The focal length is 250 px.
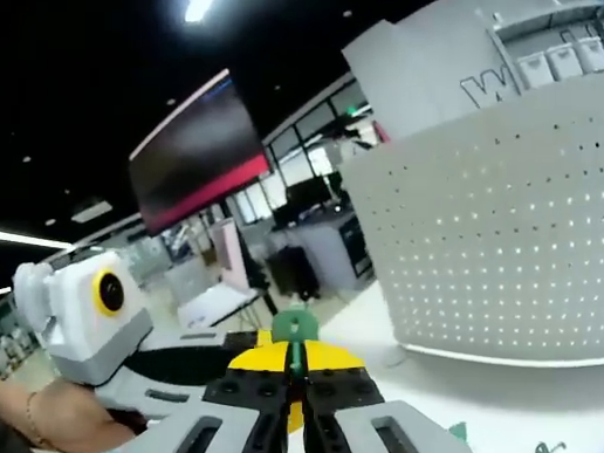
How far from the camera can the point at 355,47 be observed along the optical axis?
239.6 centimetres

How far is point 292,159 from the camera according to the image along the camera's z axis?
4.976 metres

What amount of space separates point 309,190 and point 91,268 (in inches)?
121.10

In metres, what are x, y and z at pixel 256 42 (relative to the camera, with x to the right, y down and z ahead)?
(-0.456, -1.917, 2.037)

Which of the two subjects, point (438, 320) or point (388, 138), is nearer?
point (438, 320)

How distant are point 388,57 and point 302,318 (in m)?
3.022

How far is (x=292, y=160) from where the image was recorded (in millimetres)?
4986

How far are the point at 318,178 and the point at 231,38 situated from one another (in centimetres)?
207.2

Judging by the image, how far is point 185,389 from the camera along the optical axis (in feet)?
0.318

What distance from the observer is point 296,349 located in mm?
108

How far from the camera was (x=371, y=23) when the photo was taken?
6.846ft

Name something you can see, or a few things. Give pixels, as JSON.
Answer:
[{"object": "mounting plate", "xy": [514, 241]}]

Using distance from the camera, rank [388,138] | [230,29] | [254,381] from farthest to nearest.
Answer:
1. [388,138]
2. [230,29]
3. [254,381]

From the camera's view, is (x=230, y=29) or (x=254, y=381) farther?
(x=230, y=29)

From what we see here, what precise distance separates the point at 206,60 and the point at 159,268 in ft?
12.548

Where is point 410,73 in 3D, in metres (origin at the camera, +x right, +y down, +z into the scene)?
(1.189, -1.667, 2.141)

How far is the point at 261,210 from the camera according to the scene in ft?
17.958

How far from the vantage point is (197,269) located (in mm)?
4165
